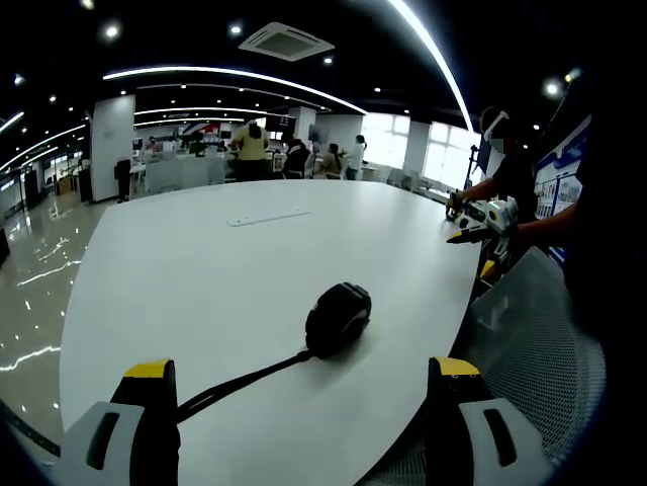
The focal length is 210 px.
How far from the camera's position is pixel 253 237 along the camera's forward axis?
513 millimetres

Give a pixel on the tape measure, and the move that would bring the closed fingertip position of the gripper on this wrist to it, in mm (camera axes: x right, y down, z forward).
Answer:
(339,317), offset (26, 8, 110)

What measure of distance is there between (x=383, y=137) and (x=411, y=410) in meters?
6.910

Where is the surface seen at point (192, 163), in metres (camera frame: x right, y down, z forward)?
(-0.674, -0.522, 0.991)

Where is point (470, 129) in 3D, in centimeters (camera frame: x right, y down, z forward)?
(398.2, -319.4, 354.9)

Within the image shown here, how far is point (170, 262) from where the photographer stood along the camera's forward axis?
371 mm

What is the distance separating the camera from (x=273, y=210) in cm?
70.4

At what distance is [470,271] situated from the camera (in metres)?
0.500

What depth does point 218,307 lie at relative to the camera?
11.74 inches

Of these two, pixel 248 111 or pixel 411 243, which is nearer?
pixel 411 243

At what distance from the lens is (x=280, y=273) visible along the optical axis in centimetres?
39.4

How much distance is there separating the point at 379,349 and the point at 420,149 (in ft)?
20.612

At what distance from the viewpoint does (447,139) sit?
4.284 m

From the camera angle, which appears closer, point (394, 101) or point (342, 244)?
point (342, 244)

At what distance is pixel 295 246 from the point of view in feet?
1.624

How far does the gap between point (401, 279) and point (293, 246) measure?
25.4 centimetres

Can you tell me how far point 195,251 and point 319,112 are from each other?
791.9 centimetres

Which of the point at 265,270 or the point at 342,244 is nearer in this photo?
the point at 265,270
